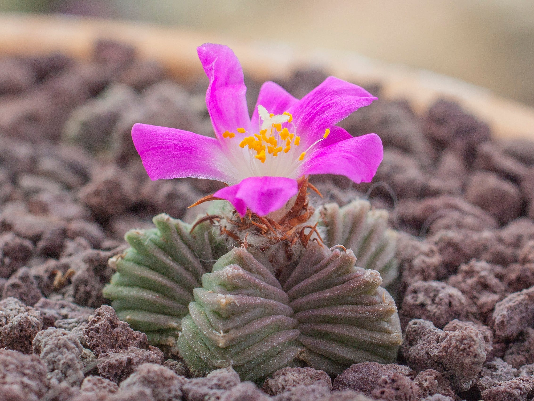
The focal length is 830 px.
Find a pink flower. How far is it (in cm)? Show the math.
Pixel: (262, 137)
Edges: (134, 141), (375, 135)
Size in the image = sqrt((375 - 134)**2 + (141 - 135)**2) = 241 px
True size ~ 2.6 cm
Depth = focal length * true size / size in the image = 830 * 2.6 / 241 = 9.0 cm
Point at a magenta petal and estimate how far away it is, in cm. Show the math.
Pixel: (181, 154)
Edges: (132, 138), (236, 171)
Size in the image = sqrt((236 - 132)**2 + (171 - 138)**2) = 109 px
True size ~ 1.2 cm
Depth = focal length * true size / size in the image = 830 * 1.2 / 109 = 9.1 cm
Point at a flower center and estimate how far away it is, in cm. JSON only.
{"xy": [273, 144], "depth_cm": 8.8}
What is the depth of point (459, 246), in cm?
10.9
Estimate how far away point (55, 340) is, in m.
0.08
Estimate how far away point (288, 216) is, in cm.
9.0
